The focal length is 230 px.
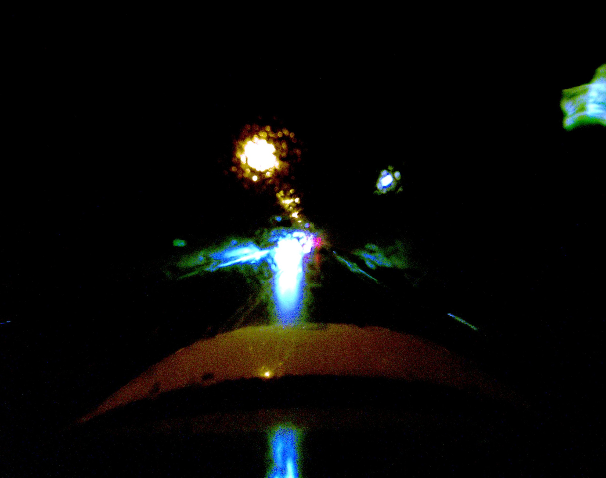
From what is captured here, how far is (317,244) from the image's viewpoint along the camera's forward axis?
86.9ft

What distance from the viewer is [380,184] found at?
30.5ft

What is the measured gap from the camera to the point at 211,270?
11.3m

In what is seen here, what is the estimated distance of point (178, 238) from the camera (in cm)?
1152

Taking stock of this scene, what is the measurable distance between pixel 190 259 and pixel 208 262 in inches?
71.7

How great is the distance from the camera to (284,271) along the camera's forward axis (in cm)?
1071

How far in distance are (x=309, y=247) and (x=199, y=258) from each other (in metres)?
14.8

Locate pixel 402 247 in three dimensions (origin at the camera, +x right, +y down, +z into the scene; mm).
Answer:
(3924, 402, 9390)

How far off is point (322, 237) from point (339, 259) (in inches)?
410

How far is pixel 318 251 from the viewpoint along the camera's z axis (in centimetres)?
2655

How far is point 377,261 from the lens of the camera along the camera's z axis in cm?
1231

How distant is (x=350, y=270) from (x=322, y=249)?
16058 mm

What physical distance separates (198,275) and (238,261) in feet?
19.4

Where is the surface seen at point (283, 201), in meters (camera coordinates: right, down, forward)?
(-2.08, -3.15, 19.77)

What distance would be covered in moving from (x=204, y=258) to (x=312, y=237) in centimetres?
1448

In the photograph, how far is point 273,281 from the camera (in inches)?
325

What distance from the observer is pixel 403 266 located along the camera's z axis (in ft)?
29.1

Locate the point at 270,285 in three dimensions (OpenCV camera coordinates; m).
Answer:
(-1.21, 1.56, 7.52)
